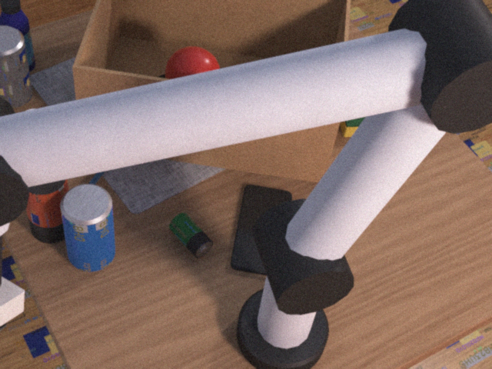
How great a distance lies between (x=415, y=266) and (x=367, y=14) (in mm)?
1655

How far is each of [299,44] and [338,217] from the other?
1.983 ft

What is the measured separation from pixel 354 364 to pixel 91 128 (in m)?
0.54

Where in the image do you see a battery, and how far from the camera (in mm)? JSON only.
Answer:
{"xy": [191, 234], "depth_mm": 1138}

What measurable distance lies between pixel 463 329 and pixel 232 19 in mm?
618

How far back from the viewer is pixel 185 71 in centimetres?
118.6

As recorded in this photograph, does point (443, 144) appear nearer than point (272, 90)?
No

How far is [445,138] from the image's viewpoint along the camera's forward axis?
1.34 meters

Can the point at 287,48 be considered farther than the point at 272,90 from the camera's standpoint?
Yes

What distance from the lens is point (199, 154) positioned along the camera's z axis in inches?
48.62

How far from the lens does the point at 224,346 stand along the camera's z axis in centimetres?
107.3

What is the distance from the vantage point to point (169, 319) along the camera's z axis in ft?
3.58

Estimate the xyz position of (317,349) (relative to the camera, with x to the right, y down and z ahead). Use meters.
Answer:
(0.093, 0.213, 1.044)

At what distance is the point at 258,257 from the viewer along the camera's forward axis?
115.3 cm

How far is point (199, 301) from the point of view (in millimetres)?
1110

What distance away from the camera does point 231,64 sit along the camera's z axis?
139.2cm

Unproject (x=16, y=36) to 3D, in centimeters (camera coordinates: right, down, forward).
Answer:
(-34.5, -22.3, 121.9)

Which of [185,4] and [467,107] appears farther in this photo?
[185,4]
